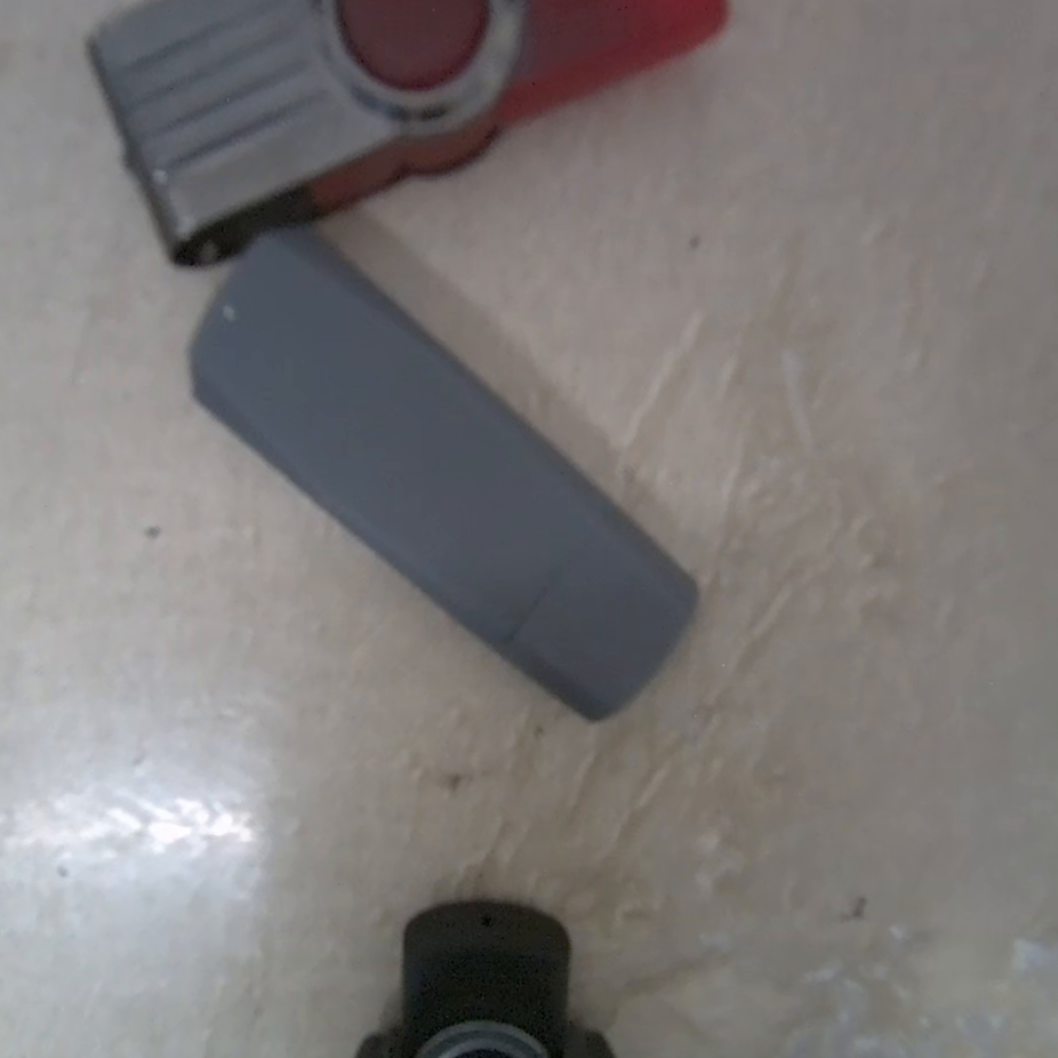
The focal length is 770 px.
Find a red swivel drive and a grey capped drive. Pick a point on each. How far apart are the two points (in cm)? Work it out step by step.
Red swivel drive: pixel (409, 86), depth ≈ 6.7 cm
Grey capped drive: pixel (440, 477), depth ≈ 7.6 cm
Offset across the image ≈ 3.0 cm
Depth offset = 7.6 − 6.7 = 0.9 cm
Total distance = √(offset across the image² + depth offset²) = √(3.0² + 0.9²) = 3.1 cm
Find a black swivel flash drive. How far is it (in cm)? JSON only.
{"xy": [487, 971], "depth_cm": 8.7}
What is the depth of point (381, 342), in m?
0.073
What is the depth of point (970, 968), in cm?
9.8
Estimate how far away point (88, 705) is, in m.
0.088
